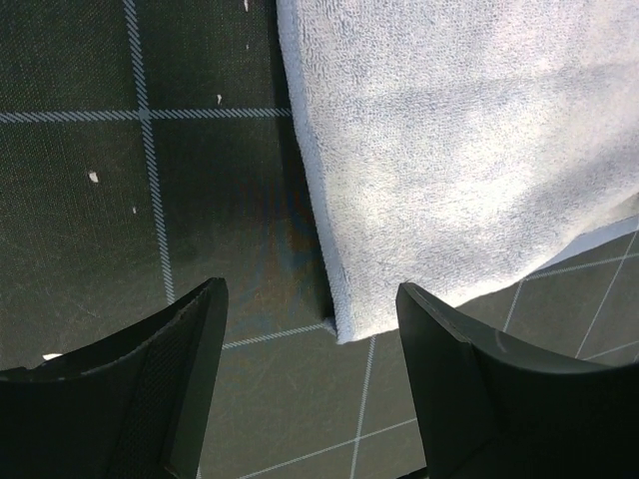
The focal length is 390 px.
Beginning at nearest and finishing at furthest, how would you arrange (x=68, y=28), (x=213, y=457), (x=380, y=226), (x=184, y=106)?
(x=68, y=28), (x=184, y=106), (x=380, y=226), (x=213, y=457)

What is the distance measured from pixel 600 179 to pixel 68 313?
288mm

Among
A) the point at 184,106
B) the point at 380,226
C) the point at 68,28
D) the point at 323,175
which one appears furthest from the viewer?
the point at 380,226

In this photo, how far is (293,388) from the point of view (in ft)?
0.72

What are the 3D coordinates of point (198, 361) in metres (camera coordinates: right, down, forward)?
(-0.035, 0.034, 0.112)

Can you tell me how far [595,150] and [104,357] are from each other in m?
0.26

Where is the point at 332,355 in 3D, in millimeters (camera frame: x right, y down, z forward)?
(7, 64, 219)

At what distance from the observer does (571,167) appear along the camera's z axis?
223mm

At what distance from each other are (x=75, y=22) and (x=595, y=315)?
1.249 ft

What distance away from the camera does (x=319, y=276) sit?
0.19 m

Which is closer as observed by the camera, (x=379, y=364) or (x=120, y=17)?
(x=120, y=17)

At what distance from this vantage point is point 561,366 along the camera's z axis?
65mm

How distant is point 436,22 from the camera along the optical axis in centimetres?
15.4

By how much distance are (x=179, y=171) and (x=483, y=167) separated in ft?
0.48

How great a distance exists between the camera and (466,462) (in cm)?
8.4

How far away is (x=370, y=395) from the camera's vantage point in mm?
250

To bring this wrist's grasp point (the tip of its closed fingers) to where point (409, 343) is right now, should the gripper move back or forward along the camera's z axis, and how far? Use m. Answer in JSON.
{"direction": "back", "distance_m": 0.019}

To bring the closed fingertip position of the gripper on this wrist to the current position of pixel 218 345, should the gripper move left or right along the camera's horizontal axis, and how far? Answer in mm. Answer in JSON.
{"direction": "left", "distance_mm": 33}

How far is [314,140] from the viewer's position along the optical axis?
0.16 m

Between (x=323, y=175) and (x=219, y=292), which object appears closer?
(x=219, y=292)

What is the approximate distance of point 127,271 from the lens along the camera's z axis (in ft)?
0.50

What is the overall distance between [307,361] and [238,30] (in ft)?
0.53

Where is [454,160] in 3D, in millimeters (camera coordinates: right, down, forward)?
(65, -39, 189)

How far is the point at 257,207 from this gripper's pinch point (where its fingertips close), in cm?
4.2

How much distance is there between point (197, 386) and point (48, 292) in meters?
0.08

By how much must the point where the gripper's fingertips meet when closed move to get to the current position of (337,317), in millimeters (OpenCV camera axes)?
(12, 21, 53)
